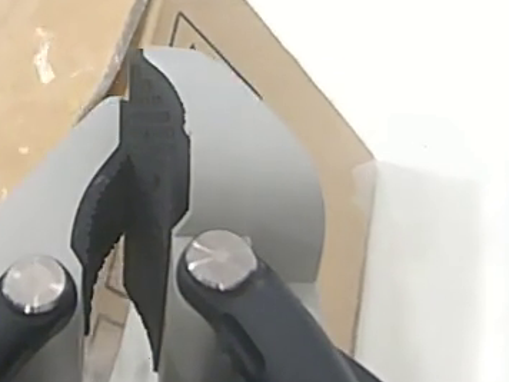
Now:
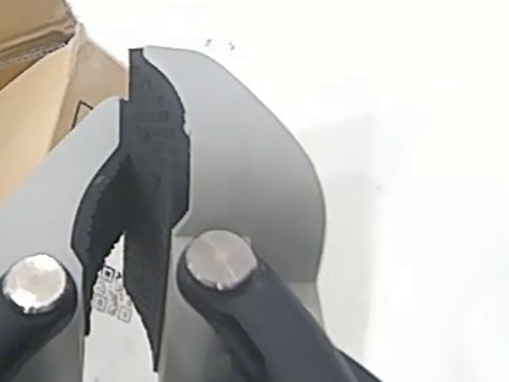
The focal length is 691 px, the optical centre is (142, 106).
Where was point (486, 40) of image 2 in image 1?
out of view
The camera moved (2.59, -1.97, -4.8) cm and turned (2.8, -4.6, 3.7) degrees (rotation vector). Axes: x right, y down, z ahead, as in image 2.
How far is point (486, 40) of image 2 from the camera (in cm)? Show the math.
In image 1: out of view, so can't triangulate
Estimated depth ≈ 31.6 cm
